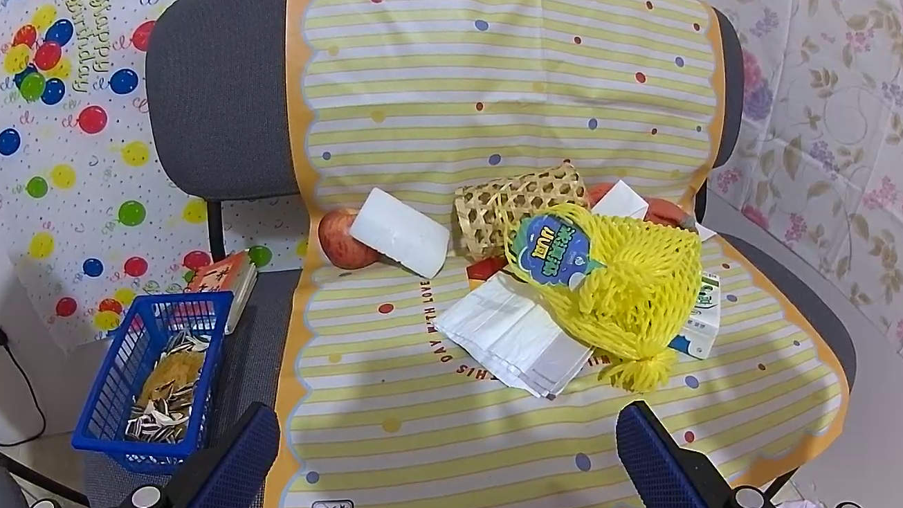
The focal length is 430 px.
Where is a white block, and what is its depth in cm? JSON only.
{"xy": [385, 225], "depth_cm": 42.5}
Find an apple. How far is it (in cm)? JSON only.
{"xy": [343, 250], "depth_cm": 46.2}
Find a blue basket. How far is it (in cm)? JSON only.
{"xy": [155, 318], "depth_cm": 33.8}
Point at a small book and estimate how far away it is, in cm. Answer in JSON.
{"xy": [232, 275], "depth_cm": 41.5}
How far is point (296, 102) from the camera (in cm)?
41.5
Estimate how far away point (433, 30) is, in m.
0.397
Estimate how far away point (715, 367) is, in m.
0.346
